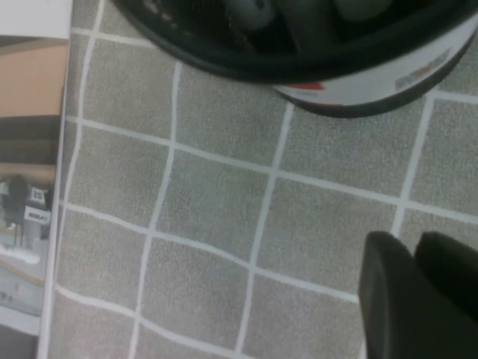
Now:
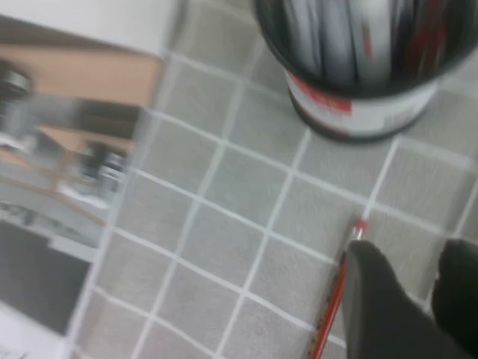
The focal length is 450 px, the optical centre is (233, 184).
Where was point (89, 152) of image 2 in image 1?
[4, 190]
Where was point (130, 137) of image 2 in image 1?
[51, 163]
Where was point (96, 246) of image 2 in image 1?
[38, 314]
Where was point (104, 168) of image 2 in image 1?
[25, 209]
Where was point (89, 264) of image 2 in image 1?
[35, 338]
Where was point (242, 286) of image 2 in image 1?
[232, 349]
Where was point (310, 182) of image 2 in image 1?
[302, 183]
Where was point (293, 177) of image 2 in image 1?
[276, 180]
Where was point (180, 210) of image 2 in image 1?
[130, 251]
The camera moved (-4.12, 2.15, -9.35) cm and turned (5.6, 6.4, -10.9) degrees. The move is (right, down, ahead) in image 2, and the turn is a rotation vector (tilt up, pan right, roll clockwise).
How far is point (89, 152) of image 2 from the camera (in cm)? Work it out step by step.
In image 1: (4, 190)
Lens distortion: small
Without the rotation = (4, 190) rotated by (-5.6, -6.4, 10.9) degrees = (-65, 184)
Shift in x = -65 − 89 = -154 px
Pixels from centre = -65 − 233 = -298 px
Depth = (focal length × move right − pixels from centre × move ahead) ÷ shift = (450 × (-4.12) − (-298) × (-9.35)) ÷ (-154) = (-1854 − 2786.3) ÷ (-154) = -4640.3 ÷ (-154) = 30.1 cm
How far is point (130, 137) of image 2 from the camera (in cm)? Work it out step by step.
In image 1: (51, 163)
Lens distortion: small
Without the rotation = (51, 163) rotated by (-5.6, -6.4, 10.9) degrees = (-6, 166)
Shift in x = -6 − 130 = -136 px
Pixels from centre = -6 − 233 = -239 px
Depth = (focal length × move right − pixels from centre × move ahead) ÷ shift = (450 × (-4.12) − (-239) × (-9.35)) ÷ (-136) = (-1854 − 2234.65) ÷ (-136) = -4088.65 ÷ (-136) = 30.1 cm
